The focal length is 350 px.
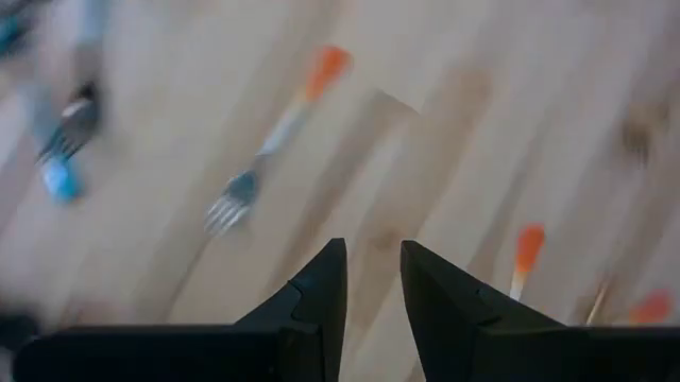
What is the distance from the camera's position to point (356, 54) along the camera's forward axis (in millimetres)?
265

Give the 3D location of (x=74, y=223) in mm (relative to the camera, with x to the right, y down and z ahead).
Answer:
(-208, 23, 264)

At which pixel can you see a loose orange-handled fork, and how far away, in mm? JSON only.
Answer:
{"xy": [270, 143], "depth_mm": 265}

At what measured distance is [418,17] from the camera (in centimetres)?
26.6

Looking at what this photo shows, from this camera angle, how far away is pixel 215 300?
26.5 cm

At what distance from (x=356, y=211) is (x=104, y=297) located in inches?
8.13

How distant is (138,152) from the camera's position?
0.264 meters

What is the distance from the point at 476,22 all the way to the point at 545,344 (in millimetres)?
282

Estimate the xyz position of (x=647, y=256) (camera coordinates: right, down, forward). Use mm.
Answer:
(238, 49, 266)

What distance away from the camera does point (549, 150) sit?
26.6cm

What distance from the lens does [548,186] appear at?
0.874 ft

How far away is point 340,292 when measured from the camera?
81 mm

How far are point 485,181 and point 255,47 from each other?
0.206 meters

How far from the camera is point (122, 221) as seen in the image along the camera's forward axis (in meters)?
0.265

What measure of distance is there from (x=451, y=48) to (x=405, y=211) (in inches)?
5.19
